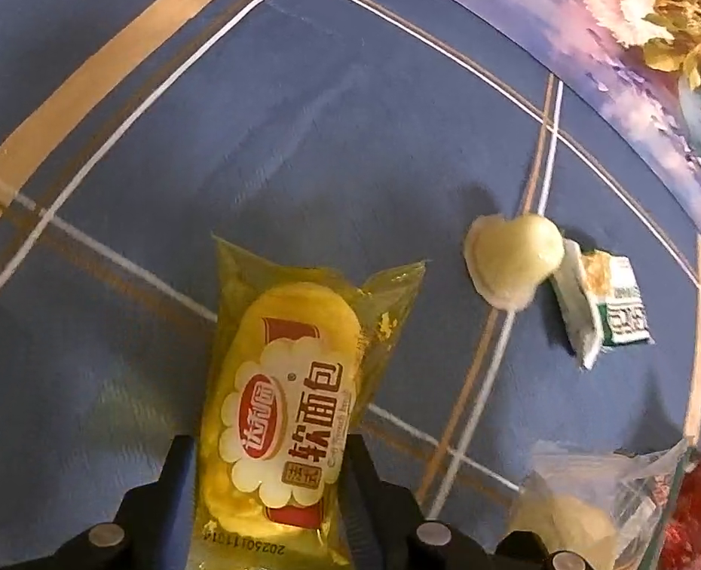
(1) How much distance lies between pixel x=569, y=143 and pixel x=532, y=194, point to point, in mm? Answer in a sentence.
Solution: The 3D distance between pixel x=569, y=143 and pixel x=532, y=194 comes to 76 mm.
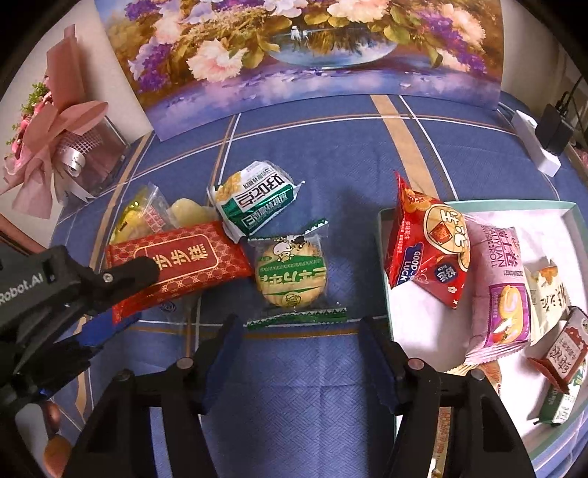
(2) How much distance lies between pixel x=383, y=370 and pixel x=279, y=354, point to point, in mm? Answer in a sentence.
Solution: The 3D distance between pixel x=383, y=370 and pixel x=279, y=354 comes to 95 mm.
